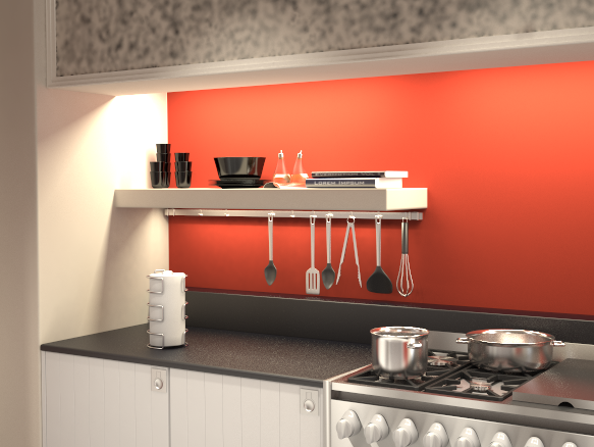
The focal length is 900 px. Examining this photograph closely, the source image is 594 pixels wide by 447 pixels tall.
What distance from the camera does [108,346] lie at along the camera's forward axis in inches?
145

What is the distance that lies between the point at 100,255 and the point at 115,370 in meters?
0.68

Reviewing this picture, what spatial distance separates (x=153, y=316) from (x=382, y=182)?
41.7 inches

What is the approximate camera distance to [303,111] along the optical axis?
399 centimetres

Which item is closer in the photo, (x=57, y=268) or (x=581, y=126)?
(x=581, y=126)

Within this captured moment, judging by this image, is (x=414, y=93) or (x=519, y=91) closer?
(x=519, y=91)

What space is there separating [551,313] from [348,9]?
1.37 metres

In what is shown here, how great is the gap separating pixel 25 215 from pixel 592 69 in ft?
7.60

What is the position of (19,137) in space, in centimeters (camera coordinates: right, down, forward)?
(-115, -36, 375)

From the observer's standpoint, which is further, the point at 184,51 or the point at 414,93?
the point at 414,93

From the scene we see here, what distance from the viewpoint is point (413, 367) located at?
2.99 m

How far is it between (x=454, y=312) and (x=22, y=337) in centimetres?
179

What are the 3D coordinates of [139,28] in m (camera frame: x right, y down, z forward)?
(-0.61, -0.75, 3.48)

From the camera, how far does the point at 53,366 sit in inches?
146

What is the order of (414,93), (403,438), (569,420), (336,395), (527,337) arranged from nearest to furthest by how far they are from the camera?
1. (569,420)
2. (403,438)
3. (336,395)
4. (527,337)
5. (414,93)

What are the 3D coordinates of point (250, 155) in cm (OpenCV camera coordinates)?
(-22, -31, 415)

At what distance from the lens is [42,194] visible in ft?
12.3

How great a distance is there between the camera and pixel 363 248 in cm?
386

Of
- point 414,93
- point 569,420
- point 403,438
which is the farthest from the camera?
point 414,93

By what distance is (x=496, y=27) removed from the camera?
2730mm

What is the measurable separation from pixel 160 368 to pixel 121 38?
1.29 metres

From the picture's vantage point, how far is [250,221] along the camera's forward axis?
416 cm

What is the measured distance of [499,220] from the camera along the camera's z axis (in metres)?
3.53
